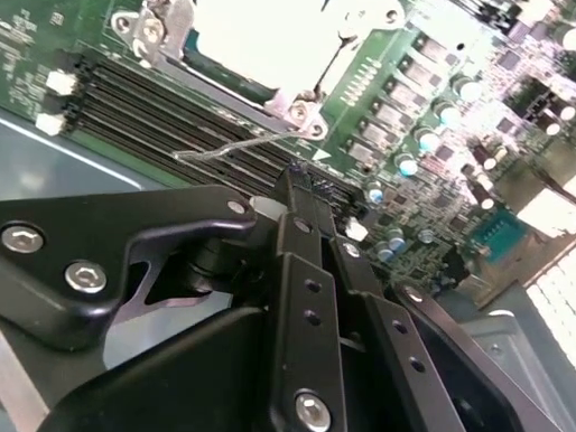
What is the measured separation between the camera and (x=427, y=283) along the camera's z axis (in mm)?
256

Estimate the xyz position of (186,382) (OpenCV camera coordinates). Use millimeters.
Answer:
(-15, 25, 65)

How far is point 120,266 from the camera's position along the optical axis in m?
0.075

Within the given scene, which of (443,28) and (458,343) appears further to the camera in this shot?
(443,28)

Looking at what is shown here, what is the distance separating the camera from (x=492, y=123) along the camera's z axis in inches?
8.08

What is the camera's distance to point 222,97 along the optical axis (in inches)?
7.76

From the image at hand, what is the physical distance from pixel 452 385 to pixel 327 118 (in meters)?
0.134

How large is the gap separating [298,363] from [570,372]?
0.154 m

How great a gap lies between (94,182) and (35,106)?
0.045 meters

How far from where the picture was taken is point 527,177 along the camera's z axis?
0.206 m

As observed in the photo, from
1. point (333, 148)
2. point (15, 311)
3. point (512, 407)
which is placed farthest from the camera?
point (333, 148)

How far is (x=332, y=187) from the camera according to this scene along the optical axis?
0.219m

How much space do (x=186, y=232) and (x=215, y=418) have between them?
4.4 centimetres

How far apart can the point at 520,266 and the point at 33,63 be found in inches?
9.56

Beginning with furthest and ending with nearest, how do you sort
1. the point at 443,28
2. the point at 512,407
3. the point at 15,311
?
1. the point at 443,28
2. the point at 512,407
3. the point at 15,311

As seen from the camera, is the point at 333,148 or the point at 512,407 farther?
the point at 333,148

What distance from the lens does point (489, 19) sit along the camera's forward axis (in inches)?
6.85

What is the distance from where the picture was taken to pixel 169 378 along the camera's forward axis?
0.210 ft

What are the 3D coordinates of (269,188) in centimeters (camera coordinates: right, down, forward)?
(-0.9, -1.3, 22.0)

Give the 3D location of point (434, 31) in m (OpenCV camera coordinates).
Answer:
(0.059, -0.074, 0.183)

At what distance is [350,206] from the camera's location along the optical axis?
219mm

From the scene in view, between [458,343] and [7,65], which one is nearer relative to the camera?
[458,343]

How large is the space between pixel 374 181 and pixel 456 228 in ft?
0.176
